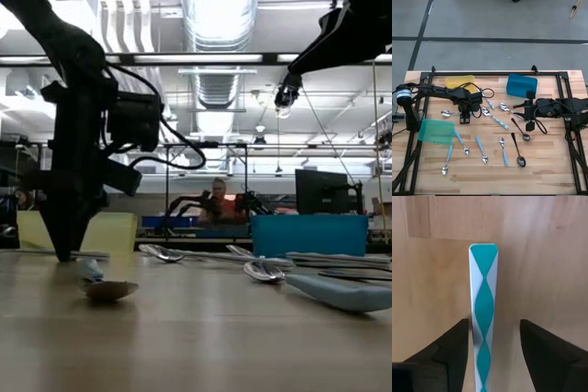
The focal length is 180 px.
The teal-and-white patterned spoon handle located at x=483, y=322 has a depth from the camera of 95 millimetres.
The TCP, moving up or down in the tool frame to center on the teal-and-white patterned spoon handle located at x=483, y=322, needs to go 9 millimetres up.
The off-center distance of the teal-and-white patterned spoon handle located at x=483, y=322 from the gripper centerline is 8 millimetres left.
